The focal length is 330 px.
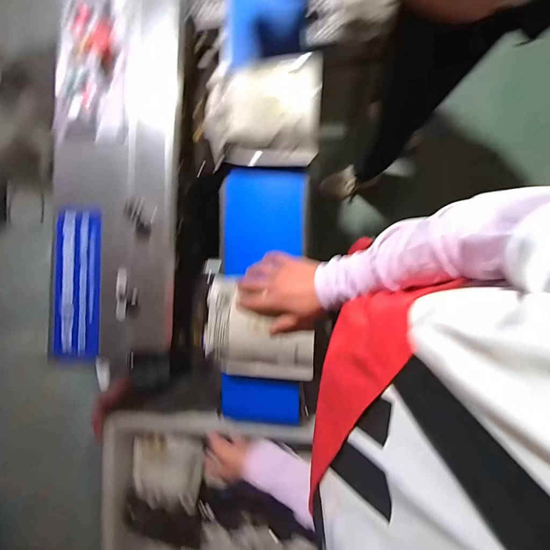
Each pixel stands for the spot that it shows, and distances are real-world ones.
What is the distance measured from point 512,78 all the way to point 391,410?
164.6 centimetres

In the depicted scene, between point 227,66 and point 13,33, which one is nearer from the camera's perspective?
point 227,66

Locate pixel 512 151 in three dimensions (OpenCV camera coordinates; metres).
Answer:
(1.030, -0.537, 1.447)

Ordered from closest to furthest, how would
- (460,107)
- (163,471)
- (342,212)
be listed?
1. (163,471)
2. (342,212)
3. (460,107)

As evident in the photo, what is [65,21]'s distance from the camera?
0.517 metres

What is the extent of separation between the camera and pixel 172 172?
497 millimetres

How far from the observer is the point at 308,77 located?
1.642 ft

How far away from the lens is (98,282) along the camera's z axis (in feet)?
1.662

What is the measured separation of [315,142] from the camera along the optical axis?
520mm

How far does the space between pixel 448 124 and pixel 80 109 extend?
1202mm

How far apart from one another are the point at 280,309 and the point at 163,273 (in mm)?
183

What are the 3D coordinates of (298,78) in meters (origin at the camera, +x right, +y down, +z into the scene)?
(0.035, -0.297, 0.505)

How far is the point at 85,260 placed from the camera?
507mm

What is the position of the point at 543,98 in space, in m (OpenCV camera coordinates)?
(1.016, -0.669, 1.263)

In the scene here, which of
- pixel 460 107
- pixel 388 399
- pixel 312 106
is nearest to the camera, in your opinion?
pixel 388 399

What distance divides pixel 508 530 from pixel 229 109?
553mm

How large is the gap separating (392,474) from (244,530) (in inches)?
24.43

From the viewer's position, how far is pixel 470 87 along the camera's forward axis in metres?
1.469

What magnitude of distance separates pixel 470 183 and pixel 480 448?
1.404 m

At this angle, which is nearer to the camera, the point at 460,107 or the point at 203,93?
the point at 203,93

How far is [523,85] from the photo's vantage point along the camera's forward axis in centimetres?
130.8

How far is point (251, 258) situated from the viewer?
0.584 m

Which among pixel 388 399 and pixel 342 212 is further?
pixel 342 212
